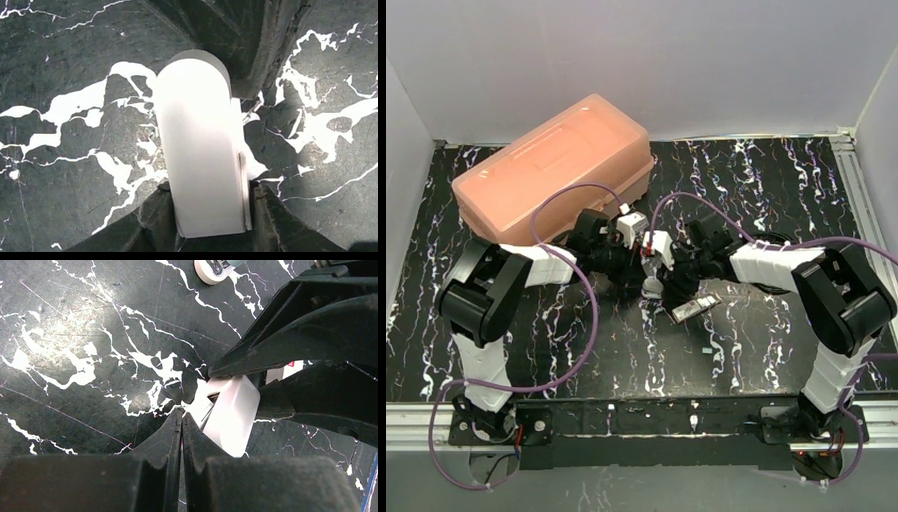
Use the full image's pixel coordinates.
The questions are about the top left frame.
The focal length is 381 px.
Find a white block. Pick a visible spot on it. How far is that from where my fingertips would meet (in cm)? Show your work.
Where the fingertips would meet: at (214, 191), depth ≈ 14.9 cm
White block: at (199, 142), depth ≈ 12.2 cm
Forward = object depth - fingertip depth = 12.2 - 14.9 = -2.7 cm
Right of the fingertips ≈ -0.3 cm
Down from the fingertips ≈ -1.9 cm
Straight-line distance = sqrt(forward^2 + right^2 + down^2) = sqrt((-2.7)^2 + (-0.3)^2 + (-1.9)^2) = 3.3 cm
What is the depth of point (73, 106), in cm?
15.7
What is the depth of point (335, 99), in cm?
14.9
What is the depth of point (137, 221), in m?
0.10
